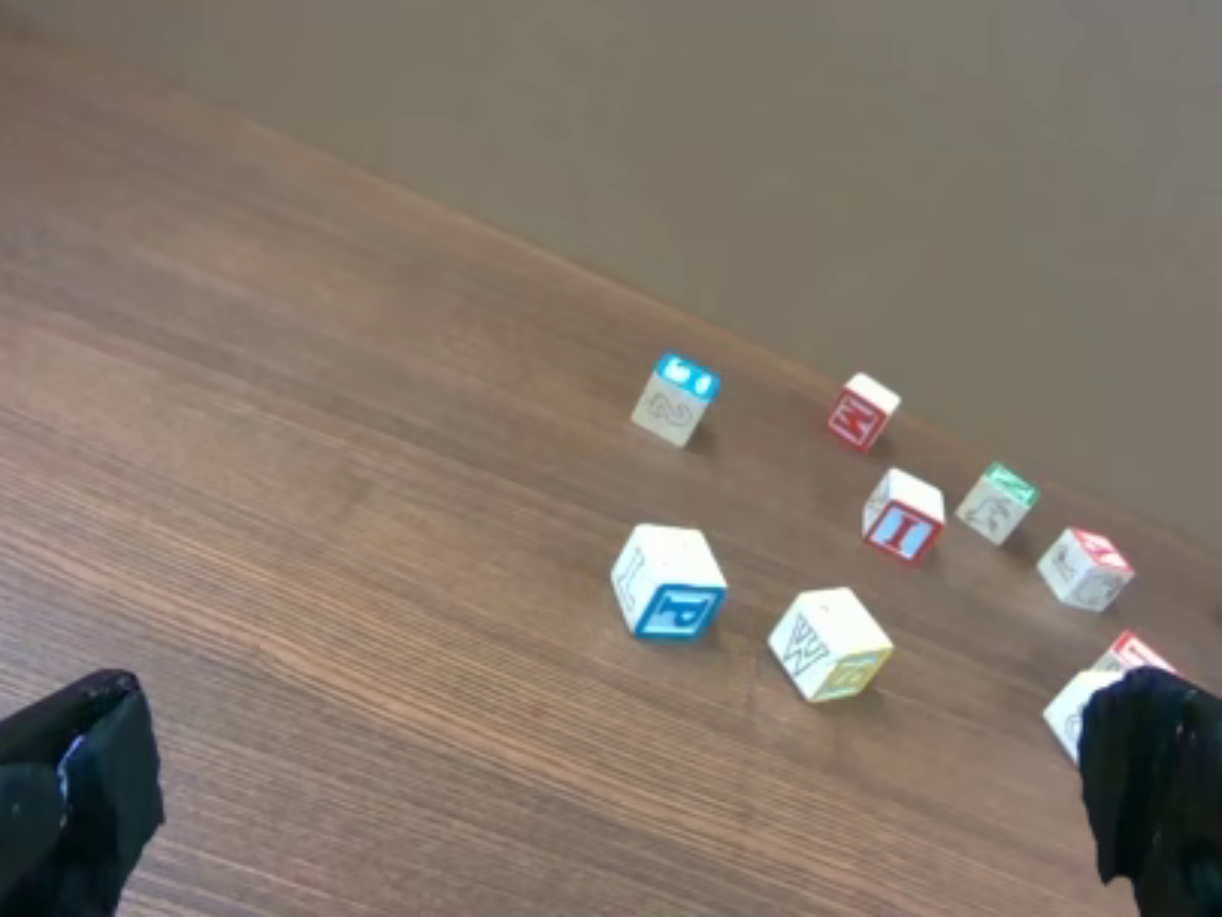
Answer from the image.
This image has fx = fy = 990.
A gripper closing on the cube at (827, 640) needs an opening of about 4 centimetres.
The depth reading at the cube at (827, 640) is 37 centimetres.
